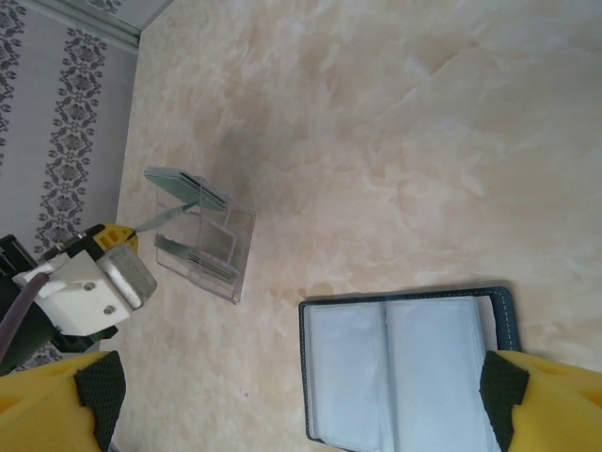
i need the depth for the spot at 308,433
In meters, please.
around 0.279 meters

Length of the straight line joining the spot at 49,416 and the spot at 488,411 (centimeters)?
around 9.7 centimeters

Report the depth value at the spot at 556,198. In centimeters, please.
around 18.7 centimeters

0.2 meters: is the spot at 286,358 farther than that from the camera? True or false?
true

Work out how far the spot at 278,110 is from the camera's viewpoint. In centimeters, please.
around 36.1 centimeters

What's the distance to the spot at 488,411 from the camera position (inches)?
around 3.6 inches

